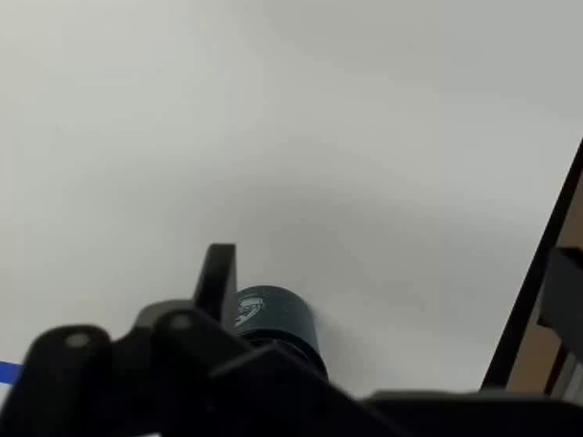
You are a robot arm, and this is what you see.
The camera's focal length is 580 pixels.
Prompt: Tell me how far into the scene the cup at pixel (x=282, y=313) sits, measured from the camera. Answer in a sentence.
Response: Seen from the camera, the cup at pixel (x=282, y=313) lies at a depth of 48.4 cm.

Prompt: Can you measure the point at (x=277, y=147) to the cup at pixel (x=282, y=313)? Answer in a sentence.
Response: The actual distance between the point at (x=277, y=147) and the cup at pixel (x=282, y=313) is close to 14.1 cm.

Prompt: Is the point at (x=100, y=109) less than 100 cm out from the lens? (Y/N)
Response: Y.

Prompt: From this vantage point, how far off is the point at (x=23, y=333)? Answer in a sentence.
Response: From where the picture was taken, the point at (x=23, y=333) is about 54.5 cm away.

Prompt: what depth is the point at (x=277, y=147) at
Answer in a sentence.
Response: Seen from the camera, the point at (x=277, y=147) lies at a depth of 49.6 cm.

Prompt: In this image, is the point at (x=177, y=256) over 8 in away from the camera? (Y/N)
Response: Y.

